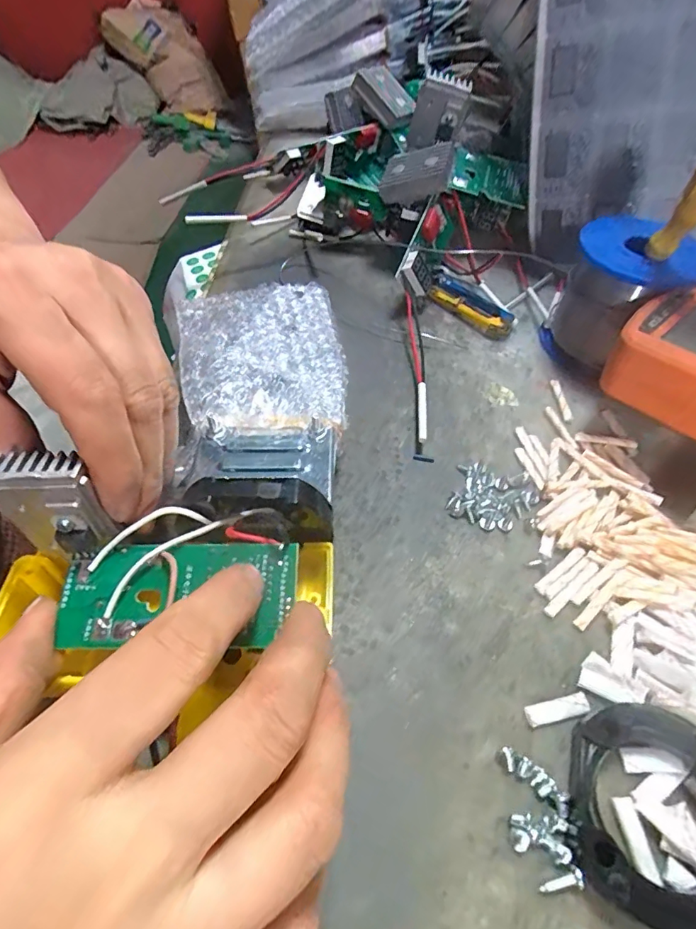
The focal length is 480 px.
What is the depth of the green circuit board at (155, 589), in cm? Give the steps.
Edge pixels: (59, 597), (295, 597)
Actual size ≈ 7.7 cm
Apparent size = 295 − 59 = 236 px
Depth = focal length × actual size ÷ apparent size = 480 × 7.7 ÷ 236 = 15.7 cm
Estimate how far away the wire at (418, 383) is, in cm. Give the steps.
Edge pixels: (409, 292), (421, 457)
Actual size ≈ 9.2 cm
Apparent size = √((421 − 409)² + (457 − 292)²) = 165 px
Depth = focal length × actual size ÷ apparent size = 480 × 9.2 ÷ 165 = 26.8 cm
